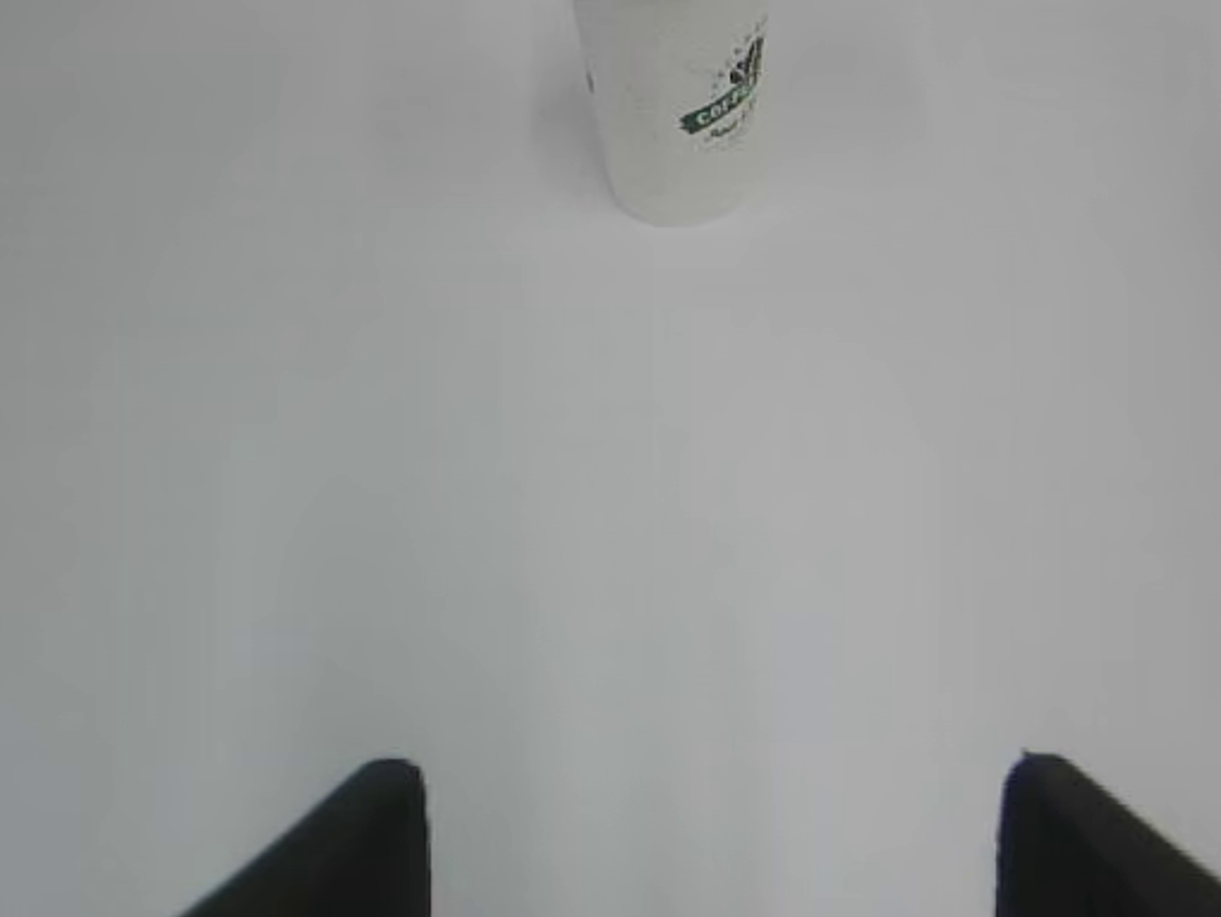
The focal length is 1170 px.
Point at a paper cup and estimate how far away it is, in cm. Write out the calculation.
Location: (671, 111)
Edge pixels: (594, 112), (760, 112)
Size in the image = 760 - 594 = 166 px
Actual size ~ 6.4 cm
Depth = focal length * actual size / size in the image = 1170 * 6.4 / 166 = 45.1 cm
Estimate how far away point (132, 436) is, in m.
0.431
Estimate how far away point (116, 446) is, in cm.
42.9
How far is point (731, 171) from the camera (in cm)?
47.1
